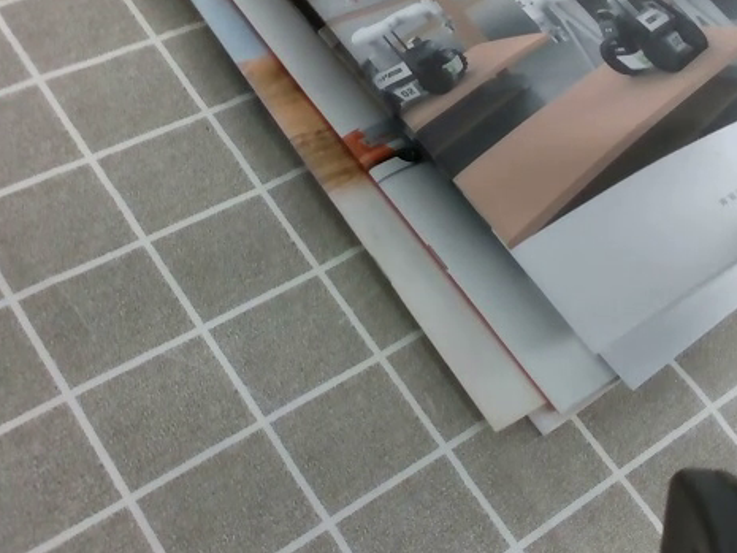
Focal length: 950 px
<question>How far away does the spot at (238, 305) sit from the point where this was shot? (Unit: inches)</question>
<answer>13.0 inches.</answer>
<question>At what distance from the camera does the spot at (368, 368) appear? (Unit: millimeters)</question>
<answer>326 millimeters.</answer>
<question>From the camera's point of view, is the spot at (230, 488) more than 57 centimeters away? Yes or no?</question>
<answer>No.</answer>
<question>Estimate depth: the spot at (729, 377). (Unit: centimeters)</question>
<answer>35.3 centimeters.</answer>
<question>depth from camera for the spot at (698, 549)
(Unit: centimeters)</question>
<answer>9.6 centimeters.</answer>
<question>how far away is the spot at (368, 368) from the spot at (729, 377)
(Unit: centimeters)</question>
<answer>13.5 centimeters.</answer>
